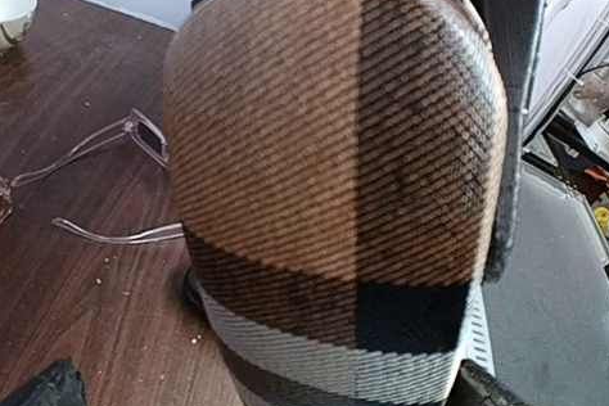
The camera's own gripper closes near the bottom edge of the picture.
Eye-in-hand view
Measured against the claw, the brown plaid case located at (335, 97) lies right.
